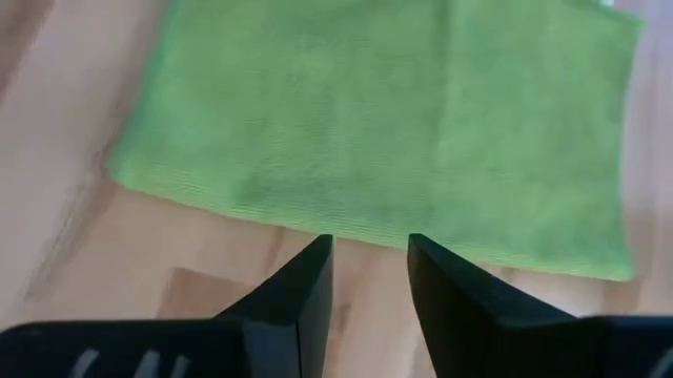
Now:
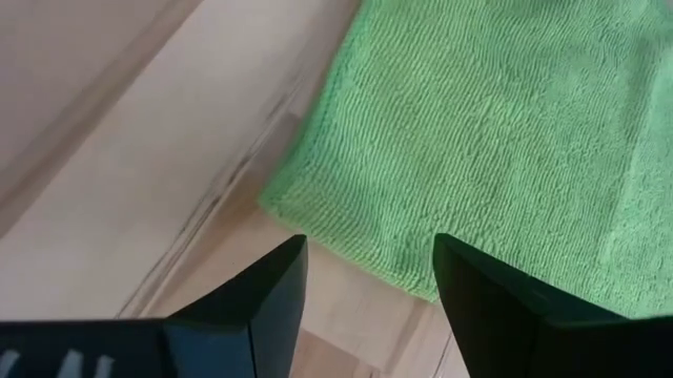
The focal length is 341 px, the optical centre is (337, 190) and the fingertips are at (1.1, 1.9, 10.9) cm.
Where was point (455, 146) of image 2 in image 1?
[277, 102]
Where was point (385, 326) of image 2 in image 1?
[253, 251]
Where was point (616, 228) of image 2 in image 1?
[448, 137]
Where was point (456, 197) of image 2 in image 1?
[288, 142]
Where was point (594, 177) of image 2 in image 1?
[417, 100]
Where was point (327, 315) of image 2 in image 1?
[198, 254]
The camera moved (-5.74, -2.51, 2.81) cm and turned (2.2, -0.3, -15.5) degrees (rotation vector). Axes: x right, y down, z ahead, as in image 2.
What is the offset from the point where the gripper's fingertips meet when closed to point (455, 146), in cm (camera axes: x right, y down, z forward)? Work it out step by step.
Match in image 1: (277, 102)
Lens distortion: small
With the camera's turn undone = (277, 102) rotated by (-2.2, 0.3, 15.5) degrees = (303, 103)
Shift in x = 303 − 455 = -152 px
Pixels from centre = 303 − 337 = -34 px
Depth = (focal length × move right − pixels from centre × move ahead) / shift = (341 × (-5.74) − (-34) × 2.81) / (-152) = (-1957.34 − (-95.54)) / (-152) = -1861.8 / (-152) = 12.2 cm
Right of the camera = (x − centre x) × depth / focal length = (455 − 337) × 12.2 / 341 = 4.2 cm
Down from the camera = (y − centre y) × depth / focal length = (146 − 190) × 12.2 / 341 = -1.6 cm
Offset = (right, down, depth) − fingertips = (4.2, -1.6, 12.2) − (1.1, 1.9, 10.9) = (3.1, -3.5, 1.3) cm
Would closing now pinch that exact spot? no
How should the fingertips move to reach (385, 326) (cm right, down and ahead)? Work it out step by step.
Match in image 1: (253, 251)
Lens distortion: small
With the camera's turn undone = (253, 251) rotated by (-2.2, 0.3, 15.5) degrees = (239, 240)
Shift in x = 239 − 385 = -146 px
Pixels from centre = 239 − 337 = -98 px
Depth = (focal length × move right − pixels from centre × move ahead) / shift = (341 × (-5.74) − (-98) × 2.81) / (-146) = (-1957.34 − (-275.38)) / (-146) = -1681.96 / (-146) = 11.5 cm
Right of the camera = (x − centre x) × depth / focal length = (385 − 337) × 11.5 / 341 = 1.6 cm
Down from the camera = (y − centre y) × depth / focal length = (326 − 190) × 11.5 / 341 = 4.6 cm
Offset = (right, down, depth) − fingertips = (1.6, 4.6, 11.5) − (1.1, 1.9, 10.9) = (0.5, 2.7, 0.6) cm
Would closing now pinch that exact spot? no
